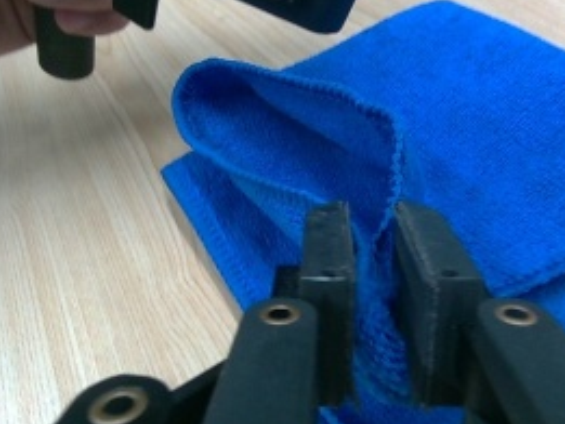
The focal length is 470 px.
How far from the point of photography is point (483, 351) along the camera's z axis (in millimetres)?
60

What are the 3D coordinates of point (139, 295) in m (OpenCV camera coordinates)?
(-0.053, 0.031, 0.183)

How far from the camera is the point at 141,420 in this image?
0.174ft

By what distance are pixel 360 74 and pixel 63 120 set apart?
0.18m

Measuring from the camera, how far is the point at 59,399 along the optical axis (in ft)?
0.54

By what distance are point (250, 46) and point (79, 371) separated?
7.49 inches

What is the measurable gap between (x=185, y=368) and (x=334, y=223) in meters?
0.09

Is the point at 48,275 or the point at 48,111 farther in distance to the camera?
the point at 48,111

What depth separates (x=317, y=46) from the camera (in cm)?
25.6

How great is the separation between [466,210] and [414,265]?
0.06 meters

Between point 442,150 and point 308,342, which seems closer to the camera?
point 308,342

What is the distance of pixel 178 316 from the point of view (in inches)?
6.76

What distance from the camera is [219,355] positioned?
15.8 cm

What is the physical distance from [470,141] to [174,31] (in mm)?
226

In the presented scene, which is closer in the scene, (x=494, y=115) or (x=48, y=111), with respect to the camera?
(x=494, y=115)

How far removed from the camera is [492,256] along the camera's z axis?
0.12m

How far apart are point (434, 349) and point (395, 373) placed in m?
0.02

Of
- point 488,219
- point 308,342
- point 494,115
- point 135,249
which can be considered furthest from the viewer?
point 135,249

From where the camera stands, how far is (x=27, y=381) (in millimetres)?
173

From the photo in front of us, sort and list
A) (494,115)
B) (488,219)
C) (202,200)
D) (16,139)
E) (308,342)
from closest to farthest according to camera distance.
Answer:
1. (308,342)
2. (488,219)
3. (494,115)
4. (202,200)
5. (16,139)

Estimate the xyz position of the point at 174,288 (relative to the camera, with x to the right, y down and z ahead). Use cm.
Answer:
(-4.0, 2.9, 18.0)

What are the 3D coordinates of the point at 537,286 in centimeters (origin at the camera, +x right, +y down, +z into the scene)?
(6.1, 1.8, 10.6)

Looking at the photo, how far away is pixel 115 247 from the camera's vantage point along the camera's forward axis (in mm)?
202
